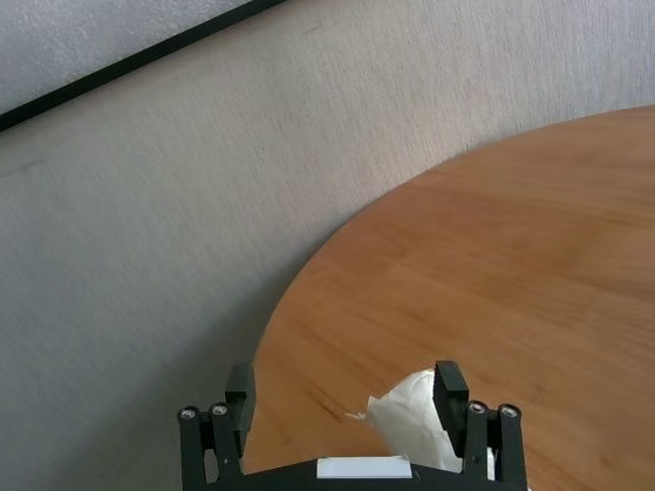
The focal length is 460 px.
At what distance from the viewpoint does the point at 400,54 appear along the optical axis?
0.506m

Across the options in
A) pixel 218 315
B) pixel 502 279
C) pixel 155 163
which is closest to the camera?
pixel 502 279

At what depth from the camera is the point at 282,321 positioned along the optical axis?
42.8 cm

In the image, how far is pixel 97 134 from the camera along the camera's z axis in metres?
0.422

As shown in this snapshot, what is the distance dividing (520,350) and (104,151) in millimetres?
395

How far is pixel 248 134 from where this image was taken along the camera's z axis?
1.563ft

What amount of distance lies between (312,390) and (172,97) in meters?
0.299

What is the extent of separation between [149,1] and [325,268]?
0.290 m

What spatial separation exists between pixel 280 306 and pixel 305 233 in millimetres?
121

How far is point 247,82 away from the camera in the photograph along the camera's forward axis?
0.457m

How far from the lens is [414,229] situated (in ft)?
1.564

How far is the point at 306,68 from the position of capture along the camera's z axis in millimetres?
473

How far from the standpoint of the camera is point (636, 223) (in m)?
0.368

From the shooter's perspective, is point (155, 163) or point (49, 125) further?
point (155, 163)

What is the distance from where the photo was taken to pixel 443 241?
441 millimetres

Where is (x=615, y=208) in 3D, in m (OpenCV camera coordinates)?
(0.243, -0.032, 0.392)

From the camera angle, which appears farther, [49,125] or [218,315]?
[218,315]

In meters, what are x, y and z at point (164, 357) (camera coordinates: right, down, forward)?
(-0.191, 0.132, 0.534)

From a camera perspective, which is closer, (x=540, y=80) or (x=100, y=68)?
(x=100, y=68)

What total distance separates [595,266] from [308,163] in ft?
0.975

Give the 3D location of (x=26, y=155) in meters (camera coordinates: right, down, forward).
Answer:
(-0.272, -0.082, 0.405)

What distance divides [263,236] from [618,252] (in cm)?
34.2

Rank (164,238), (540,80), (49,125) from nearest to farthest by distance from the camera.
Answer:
(49,125) → (164,238) → (540,80)
